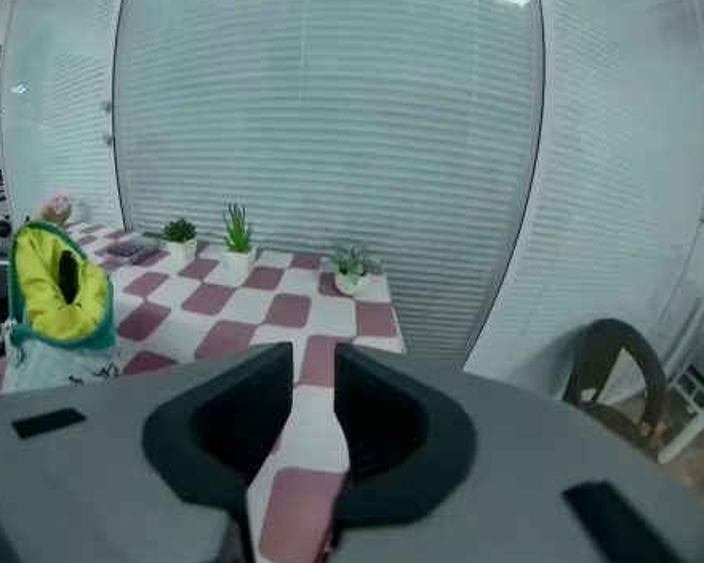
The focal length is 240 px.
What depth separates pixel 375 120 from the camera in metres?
0.42

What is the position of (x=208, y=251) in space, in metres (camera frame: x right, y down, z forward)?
(-0.328, -0.059, 0.495)

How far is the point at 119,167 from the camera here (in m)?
0.44

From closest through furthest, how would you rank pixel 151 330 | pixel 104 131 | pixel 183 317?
pixel 151 330 < pixel 183 317 < pixel 104 131

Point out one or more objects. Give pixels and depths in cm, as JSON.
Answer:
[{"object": "checkered worktop", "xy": [266, 303], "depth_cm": 38.4}]

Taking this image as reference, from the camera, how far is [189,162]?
0.46 metres

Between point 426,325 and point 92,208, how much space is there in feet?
3.71

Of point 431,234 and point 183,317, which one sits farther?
point 431,234

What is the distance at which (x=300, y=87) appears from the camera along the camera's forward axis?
383mm

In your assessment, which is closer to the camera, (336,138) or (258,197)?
(336,138)

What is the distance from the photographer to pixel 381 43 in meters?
0.34

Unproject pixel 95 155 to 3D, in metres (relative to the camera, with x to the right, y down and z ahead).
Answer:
(-0.775, -0.344, 0.421)

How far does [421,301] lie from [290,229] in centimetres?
38.5

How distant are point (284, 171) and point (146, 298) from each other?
1.227ft

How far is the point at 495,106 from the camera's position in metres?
0.39

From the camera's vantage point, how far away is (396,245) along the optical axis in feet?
1.85

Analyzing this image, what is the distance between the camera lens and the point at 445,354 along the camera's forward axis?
75.5 cm

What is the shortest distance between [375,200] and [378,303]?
226 millimetres
